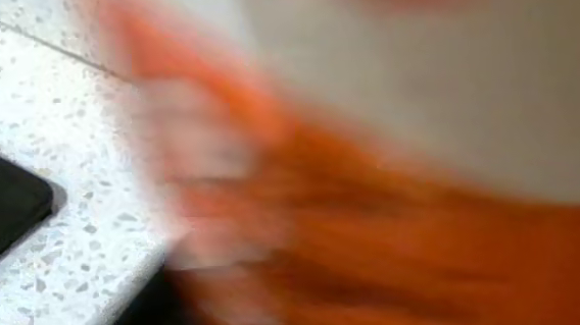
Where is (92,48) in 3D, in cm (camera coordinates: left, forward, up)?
(7.3, 27.8, 4.3)

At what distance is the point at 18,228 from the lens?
22.0 centimetres

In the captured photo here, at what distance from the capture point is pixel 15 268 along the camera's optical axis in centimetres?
21.4

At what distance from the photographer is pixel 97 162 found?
242 mm

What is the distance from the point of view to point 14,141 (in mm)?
255

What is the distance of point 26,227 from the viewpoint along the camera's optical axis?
0.222 metres

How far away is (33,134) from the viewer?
0.841 feet

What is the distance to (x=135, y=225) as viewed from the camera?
220 millimetres

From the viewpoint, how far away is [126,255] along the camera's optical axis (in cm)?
21.1

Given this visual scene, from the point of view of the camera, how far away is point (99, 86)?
10.80 inches
